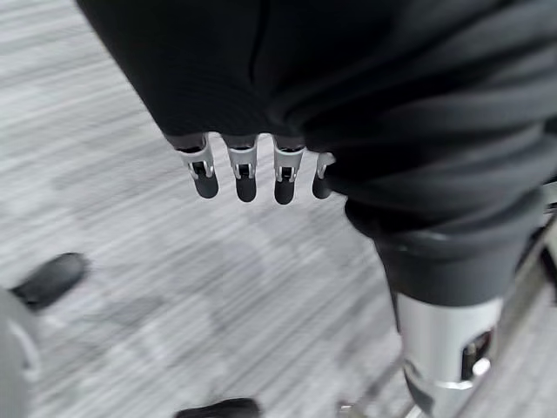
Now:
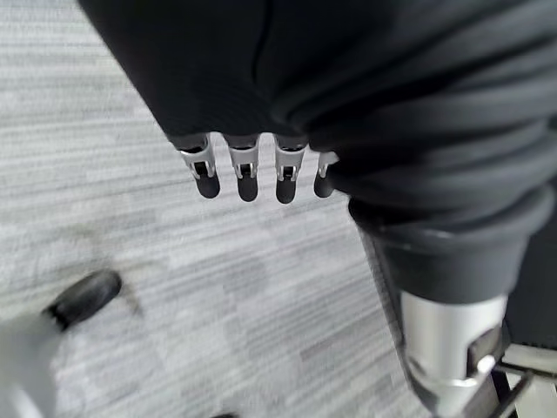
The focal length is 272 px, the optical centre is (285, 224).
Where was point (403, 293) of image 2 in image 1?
on the gripper
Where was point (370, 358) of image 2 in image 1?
hidden
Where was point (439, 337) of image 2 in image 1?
on the gripper
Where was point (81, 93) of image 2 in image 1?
hidden
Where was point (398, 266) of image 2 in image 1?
on the gripper
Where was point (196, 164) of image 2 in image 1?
on the gripper
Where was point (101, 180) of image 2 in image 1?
hidden
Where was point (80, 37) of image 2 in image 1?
out of view
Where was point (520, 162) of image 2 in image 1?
on the gripper
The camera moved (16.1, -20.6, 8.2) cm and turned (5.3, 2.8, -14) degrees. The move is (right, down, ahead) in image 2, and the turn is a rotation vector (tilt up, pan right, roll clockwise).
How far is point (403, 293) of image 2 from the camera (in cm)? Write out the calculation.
Same point in image 1: it moves with the camera, so can't triangulate
Depth ≈ 8.4 cm
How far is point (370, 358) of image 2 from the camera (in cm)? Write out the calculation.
Same point in image 1: hidden, so can't triangulate
Depth ≈ 83.7 cm
